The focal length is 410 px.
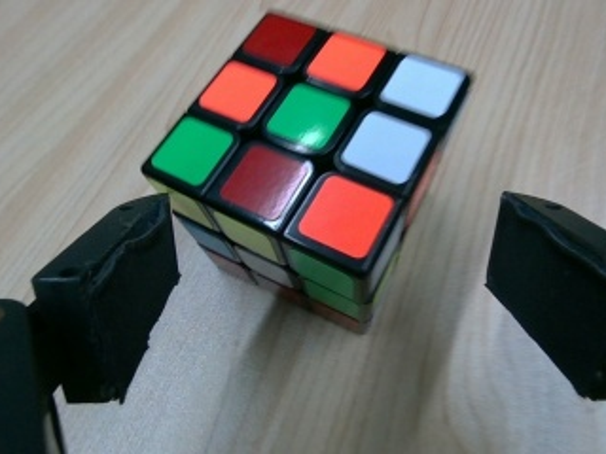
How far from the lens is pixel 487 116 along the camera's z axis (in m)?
0.154

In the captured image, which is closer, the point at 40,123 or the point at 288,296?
the point at 288,296

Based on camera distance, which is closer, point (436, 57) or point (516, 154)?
point (516, 154)

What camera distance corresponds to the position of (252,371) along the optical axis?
0.125 m

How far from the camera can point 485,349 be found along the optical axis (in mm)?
121

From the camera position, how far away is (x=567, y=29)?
0.550 feet

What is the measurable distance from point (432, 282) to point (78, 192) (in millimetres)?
136

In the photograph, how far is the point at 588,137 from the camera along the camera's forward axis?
0.146m

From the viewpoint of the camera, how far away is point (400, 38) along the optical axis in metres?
0.175

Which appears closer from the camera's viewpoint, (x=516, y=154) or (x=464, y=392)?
(x=464, y=392)

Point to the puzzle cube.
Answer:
(305, 161)

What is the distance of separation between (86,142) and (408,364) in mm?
151

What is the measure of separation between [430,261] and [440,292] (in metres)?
0.010

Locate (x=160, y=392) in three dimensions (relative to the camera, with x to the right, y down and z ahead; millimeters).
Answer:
(-44, 51, 125)

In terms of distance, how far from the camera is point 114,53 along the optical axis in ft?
0.628

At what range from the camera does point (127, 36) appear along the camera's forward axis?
0.195 m

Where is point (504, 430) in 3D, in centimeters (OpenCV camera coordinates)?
(5.5, 5.6, 11.1)

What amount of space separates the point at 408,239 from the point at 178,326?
0.264ft
